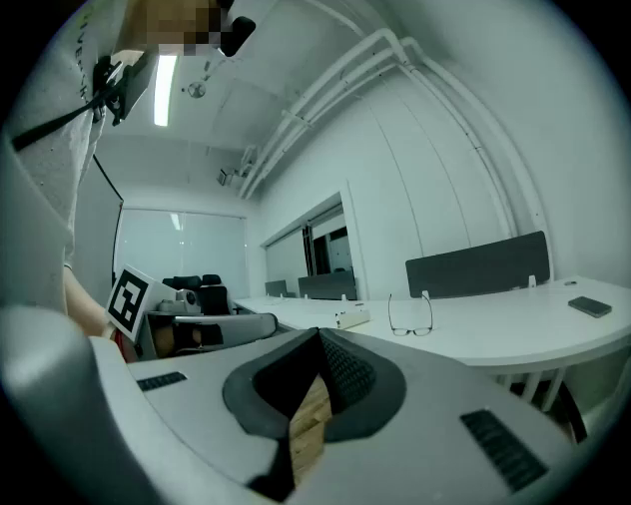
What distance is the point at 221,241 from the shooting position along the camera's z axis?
100.91 inches

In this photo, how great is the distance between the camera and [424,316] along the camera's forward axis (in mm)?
543

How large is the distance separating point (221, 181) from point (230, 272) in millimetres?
1911

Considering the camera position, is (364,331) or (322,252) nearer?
(364,331)

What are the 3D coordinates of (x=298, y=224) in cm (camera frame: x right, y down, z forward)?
(-25.1, -40.9, 214.0)

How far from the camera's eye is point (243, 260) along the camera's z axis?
2.738 m

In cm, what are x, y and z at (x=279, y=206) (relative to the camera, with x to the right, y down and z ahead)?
(-61.2, -78.0, 244.4)

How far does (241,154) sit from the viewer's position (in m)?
3.080

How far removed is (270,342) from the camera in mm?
82

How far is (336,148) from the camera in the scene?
4.944 ft

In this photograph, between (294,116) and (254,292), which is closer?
(294,116)

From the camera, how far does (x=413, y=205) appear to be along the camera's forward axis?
3.095ft

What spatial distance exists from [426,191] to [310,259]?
156.8 centimetres

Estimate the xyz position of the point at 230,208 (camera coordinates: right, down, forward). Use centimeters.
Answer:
(-173.8, -90.5, 278.7)

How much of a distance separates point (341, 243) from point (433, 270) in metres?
1.054

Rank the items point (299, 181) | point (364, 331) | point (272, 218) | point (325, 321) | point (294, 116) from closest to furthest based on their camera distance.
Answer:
point (364, 331), point (325, 321), point (294, 116), point (299, 181), point (272, 218)

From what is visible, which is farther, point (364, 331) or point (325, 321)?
point (325, 321)

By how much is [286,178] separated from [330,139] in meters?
1.021

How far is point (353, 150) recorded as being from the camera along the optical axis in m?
1.332

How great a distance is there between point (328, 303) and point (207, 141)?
3.674m

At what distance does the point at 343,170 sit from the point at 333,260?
1.015 m

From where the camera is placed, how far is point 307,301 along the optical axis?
1530 mm

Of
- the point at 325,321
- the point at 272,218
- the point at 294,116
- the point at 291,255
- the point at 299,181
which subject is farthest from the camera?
the point at 272,218
